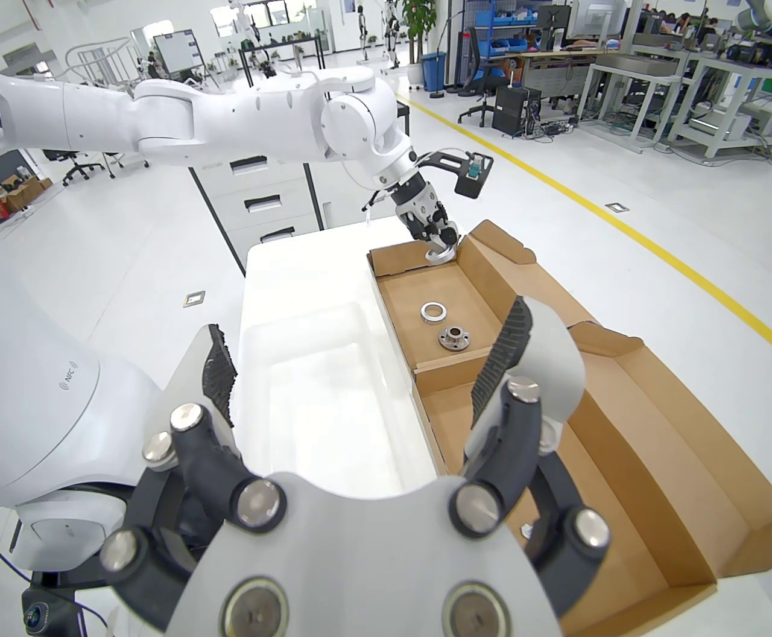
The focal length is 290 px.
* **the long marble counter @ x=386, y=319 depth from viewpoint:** no long marble counter in view
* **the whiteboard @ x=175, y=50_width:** 0.54 metres
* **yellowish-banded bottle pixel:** no yellowish-banded bottle in view
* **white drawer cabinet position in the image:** x=266, y=202
